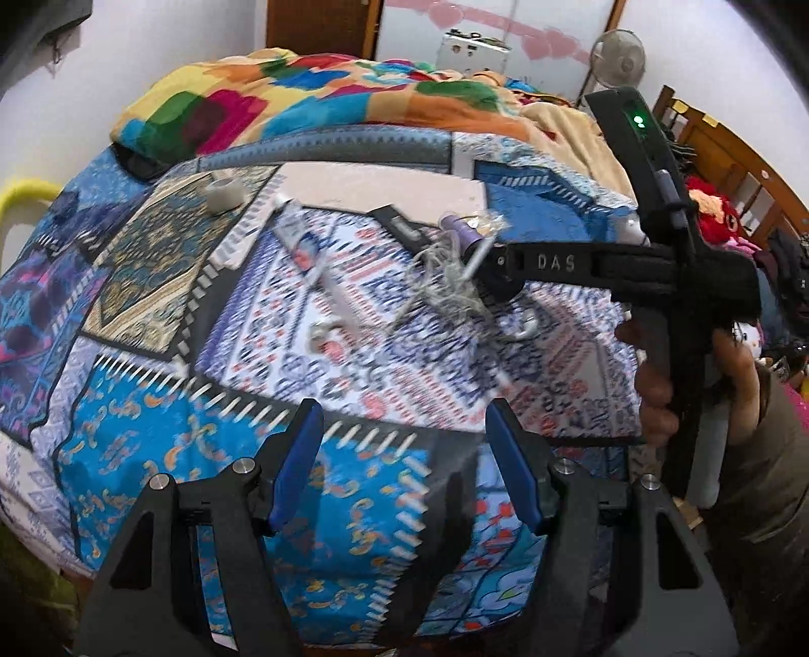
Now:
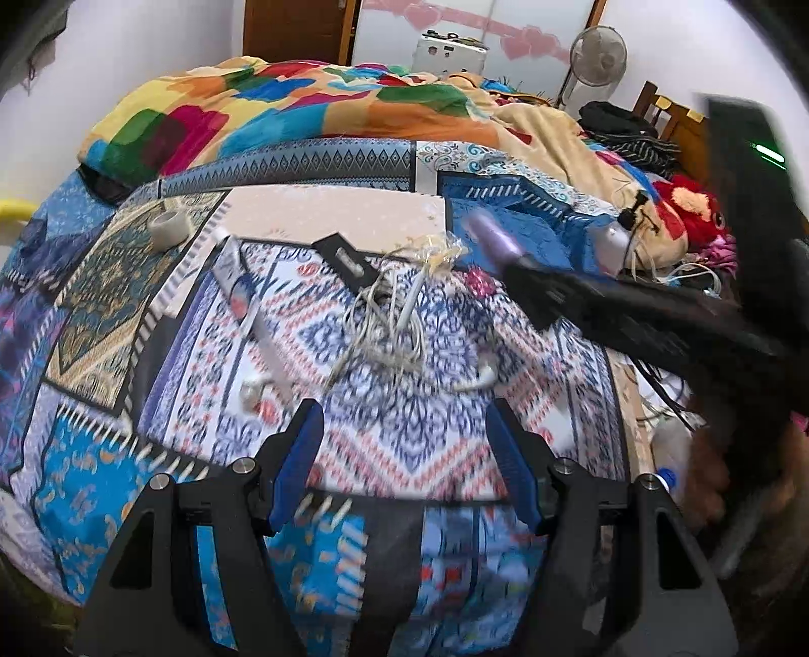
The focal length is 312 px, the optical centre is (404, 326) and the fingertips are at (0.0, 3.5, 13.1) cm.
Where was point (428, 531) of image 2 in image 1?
[483, 465]
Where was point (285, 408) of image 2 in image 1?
[352, 349]
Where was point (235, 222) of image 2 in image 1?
[292, 191]
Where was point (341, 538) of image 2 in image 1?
[403, 472]
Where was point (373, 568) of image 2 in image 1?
[432, 502]
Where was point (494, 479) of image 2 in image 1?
[539, 420]
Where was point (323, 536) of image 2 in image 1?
[386, 470]
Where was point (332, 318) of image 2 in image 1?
[393, 274]
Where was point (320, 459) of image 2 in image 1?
[383, 395]
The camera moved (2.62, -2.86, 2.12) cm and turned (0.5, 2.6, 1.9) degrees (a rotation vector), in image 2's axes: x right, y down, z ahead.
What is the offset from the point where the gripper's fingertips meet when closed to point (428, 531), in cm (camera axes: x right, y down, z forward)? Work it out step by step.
Same point in image 1: (483, 465)
Lens distortion: too large to triangulate
Estimated depth ≈ 13.1 cm
Right of the camera ≈ 1.2 cm
Down from the camera ≈ 10.3 cm
From the fingertips = (right, down, depth) − fingertips = (1.2, 10.3, 13.1) − (0.0, 3.5, 13.1) = (1.2, 6.8, 0.0) cm
Would the fingertips close on that exact spot? no
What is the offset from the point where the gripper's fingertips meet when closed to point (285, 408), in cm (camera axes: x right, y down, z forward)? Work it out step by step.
Same point in image 1: (352, 349)
Lens distortion: too large to triangulate
Estimated depth ≈ 15.5 cm
Right of the camera ≈ -6.4 cm
Down from the camera ≈ 4.4 cm
From the fingertips = (right, down, depth) − fingertips = (-6.4, 4.4, 15.5) − (0.0, 3.5, 13.1) = (-6.4, 0.9, 2.4) cm
Would the fingertips close on that exact spot? no
